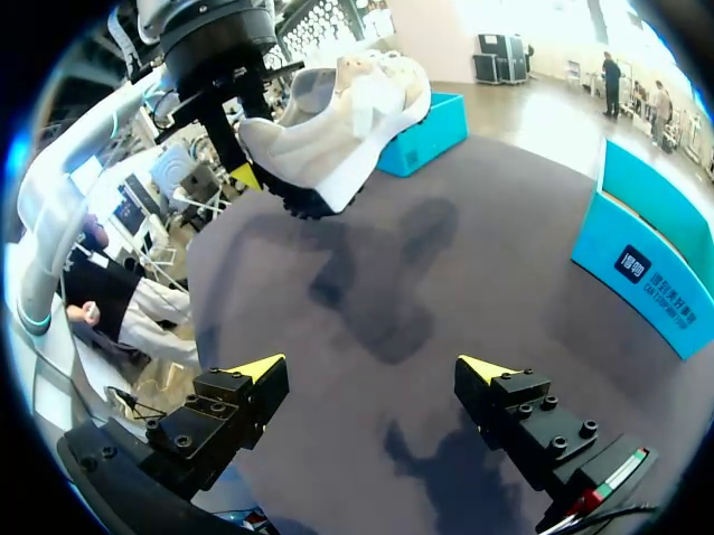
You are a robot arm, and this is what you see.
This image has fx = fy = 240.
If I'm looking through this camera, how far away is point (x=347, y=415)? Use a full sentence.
In camera coordinates, point (x=347, y=415) has a depth of 26.8 cm.
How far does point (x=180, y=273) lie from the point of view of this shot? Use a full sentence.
Point (x=180, y=273) has a depth from the camera of 250.8 cm.
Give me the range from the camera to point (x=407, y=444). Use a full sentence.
Relative to the camera, point (x=407, y=444) sits at a depth of 22.1 cm.
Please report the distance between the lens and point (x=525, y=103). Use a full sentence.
Point (x=525, y=103) lies at roughly 247.1 cm from the camera.
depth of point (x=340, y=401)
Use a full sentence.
The distance between the camera and point (x=340, y=401) comes out to 28.3 cm.
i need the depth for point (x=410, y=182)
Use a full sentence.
Point (x=410, y=182) sits 51.8 cm from the camera.
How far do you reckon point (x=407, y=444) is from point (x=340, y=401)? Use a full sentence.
The distance of point (x=407, y=444) from point (x=340, y=401) is about 10.9 cm.
